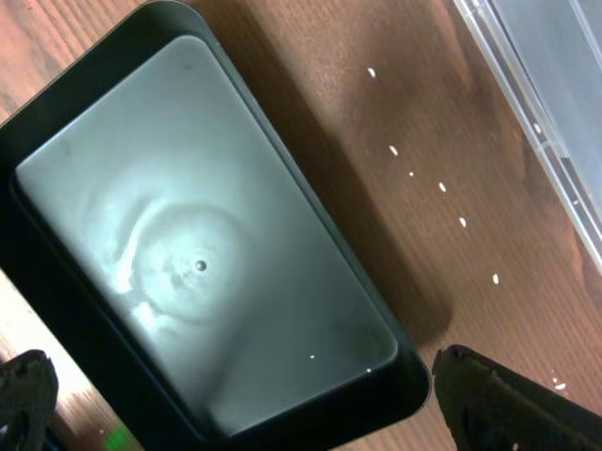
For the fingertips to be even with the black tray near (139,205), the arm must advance 178 millimeters.
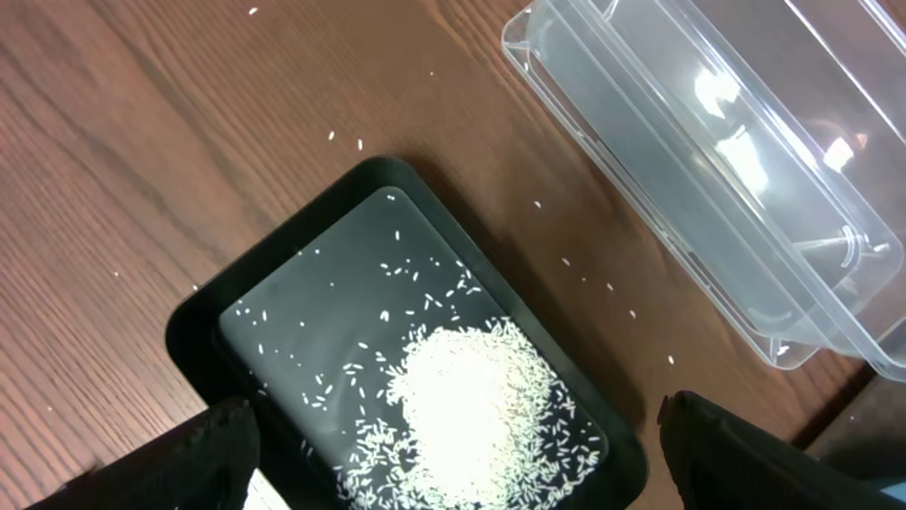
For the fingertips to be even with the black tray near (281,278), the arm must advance 209 millimeters.
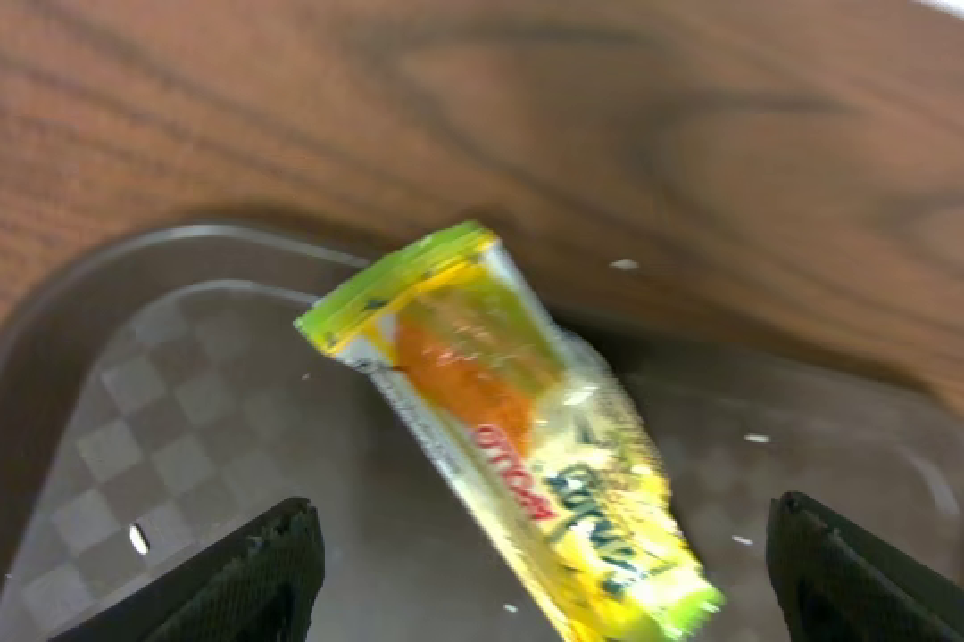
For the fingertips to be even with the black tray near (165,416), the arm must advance 55 millimeters.
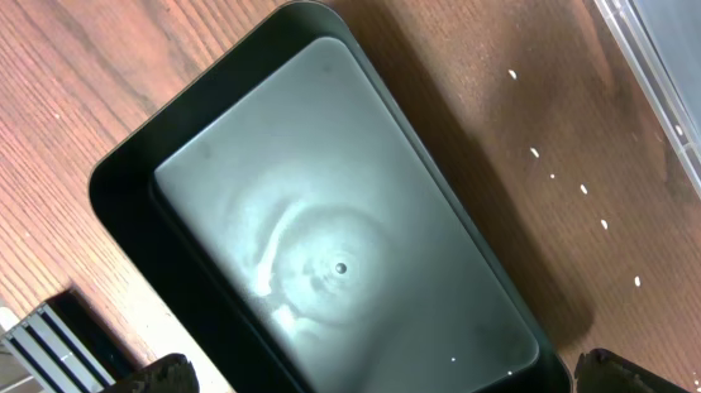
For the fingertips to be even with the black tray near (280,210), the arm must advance 177 millimeters.
